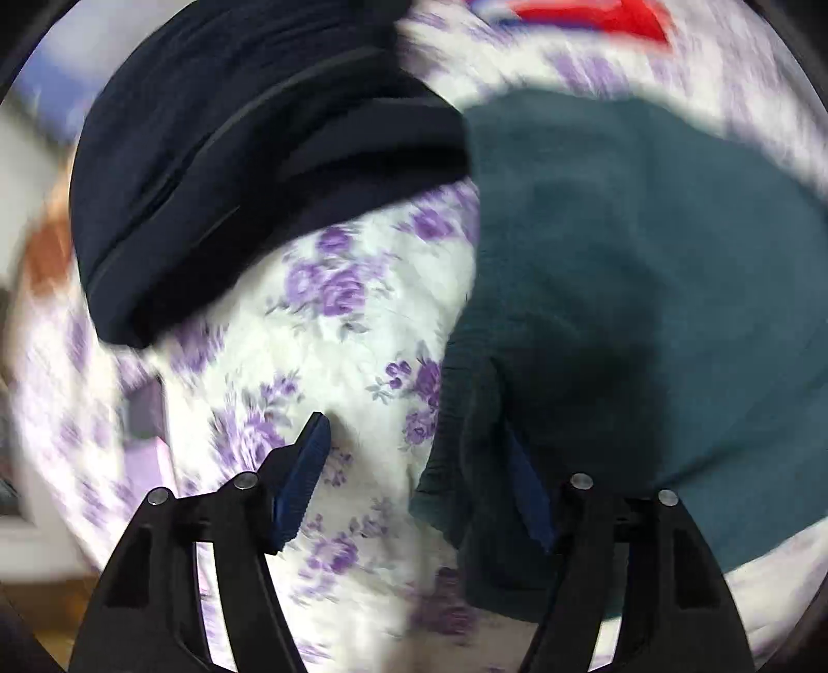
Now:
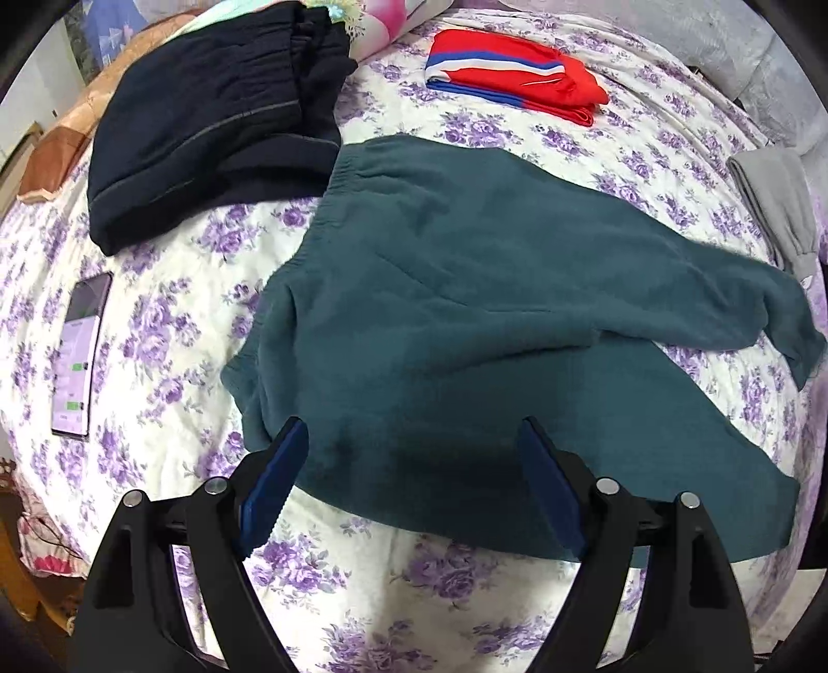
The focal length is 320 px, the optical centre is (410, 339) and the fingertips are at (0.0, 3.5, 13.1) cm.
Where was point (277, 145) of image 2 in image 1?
[368, 116]
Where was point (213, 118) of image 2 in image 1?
[240, 99]
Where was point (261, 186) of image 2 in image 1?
[360, 188]
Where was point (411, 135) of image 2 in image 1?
[529, 89]
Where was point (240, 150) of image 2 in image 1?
[309, 138]
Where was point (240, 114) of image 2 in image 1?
[285, 81]
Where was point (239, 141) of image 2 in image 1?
[300, 123]
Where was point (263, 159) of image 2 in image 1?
[353, 143]
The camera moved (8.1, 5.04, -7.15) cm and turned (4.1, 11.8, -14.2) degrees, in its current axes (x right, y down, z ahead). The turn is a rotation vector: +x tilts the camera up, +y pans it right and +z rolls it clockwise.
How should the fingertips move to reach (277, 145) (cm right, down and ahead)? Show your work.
Same point in image 1: (368, 116)
Lens distortion: too large to triangulate
Depth by eye ~ 19.0 cm
Right of the camera ~ -9.9 cm
Down from the camera ~ -14.4 cm
From the fingertips = (right, down, depth) - fingertips = (-9.9, -14.4, 19.0) - (0.0, 3.5, 13.1) = (-9.9, -17.9, 5.9) cm
Would the fingertips close on that exact spot? no
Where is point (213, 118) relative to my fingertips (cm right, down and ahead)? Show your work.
Same point in image 1: (240, 99)
Lens distortion: too large to triangulate
Depth by eye ~ 15.7 cm
Right of the camera ~ -14.5 cm
Down from the camera ~ -16.1 cm
From the fingertips = (right, down, depth) - fingertips = (-14.5, -16.1, 15.7) - (0.0, 3.5, 13.1) = (-14.5, -19.6, 2.6) cm
Would the fingertips close on that exact spot? no
